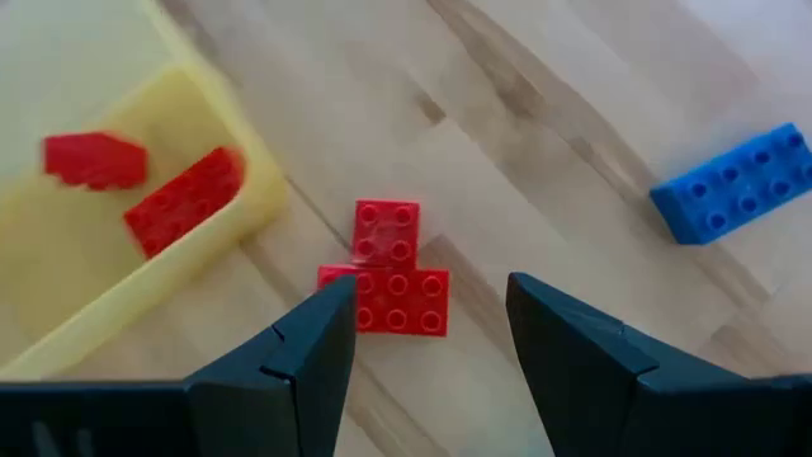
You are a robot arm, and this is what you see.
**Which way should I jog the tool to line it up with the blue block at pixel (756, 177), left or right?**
Right.

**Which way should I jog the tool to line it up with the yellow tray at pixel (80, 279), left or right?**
Left.

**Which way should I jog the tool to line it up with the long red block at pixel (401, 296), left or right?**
Left.

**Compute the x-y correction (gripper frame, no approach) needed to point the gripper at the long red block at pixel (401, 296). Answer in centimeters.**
1.2 centimeters left and 4.4 centimeters down.

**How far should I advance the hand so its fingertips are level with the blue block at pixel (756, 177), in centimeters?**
8.9 centimeters.

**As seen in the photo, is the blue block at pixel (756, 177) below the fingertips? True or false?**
False.

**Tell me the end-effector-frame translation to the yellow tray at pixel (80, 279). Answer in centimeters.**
18.8 centimeters left, 5.1 centimeters down and 10.6 centimeters forward.

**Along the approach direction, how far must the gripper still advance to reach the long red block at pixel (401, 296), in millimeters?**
76 millimeters.

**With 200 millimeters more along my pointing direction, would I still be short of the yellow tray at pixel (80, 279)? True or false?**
False.

